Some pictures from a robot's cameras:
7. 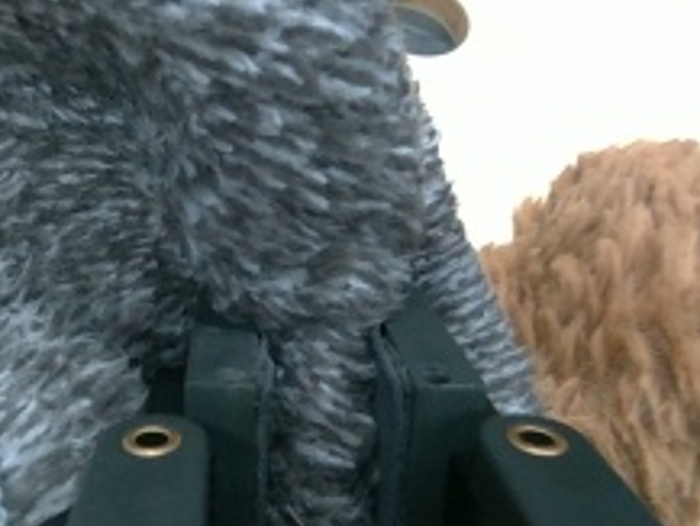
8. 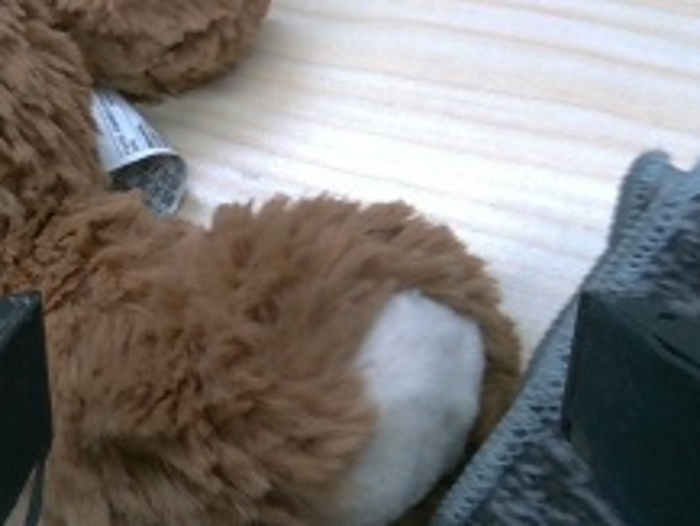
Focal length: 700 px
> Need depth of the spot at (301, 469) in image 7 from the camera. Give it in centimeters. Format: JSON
{"estimate_cm": 8.6}
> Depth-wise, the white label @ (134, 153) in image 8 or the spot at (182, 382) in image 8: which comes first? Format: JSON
{"estimate": "spot at (182, 382) in image 8"}
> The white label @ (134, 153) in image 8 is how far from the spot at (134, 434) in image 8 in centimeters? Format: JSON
{"estimate_cm": 7.9}
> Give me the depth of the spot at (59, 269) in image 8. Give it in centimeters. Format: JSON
{"estimate_cm": 13.8}
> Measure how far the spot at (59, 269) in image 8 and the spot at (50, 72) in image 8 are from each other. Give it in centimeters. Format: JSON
{"estimate_cm": 4.7}
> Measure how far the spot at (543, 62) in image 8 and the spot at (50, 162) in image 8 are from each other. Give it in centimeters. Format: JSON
{"estimate_cm": 13.1}
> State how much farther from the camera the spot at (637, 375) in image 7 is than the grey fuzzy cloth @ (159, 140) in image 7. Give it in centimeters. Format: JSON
{"estimate_cm": 4.9}
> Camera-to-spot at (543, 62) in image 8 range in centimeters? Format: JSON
{"estimate_cm": 19.9}
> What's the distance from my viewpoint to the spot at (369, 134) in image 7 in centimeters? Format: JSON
{"estimate_cm": 8.5}
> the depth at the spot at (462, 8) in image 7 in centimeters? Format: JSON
{"estimate_cm": 34.3}
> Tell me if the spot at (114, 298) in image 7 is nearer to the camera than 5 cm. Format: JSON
{"estimate": false}
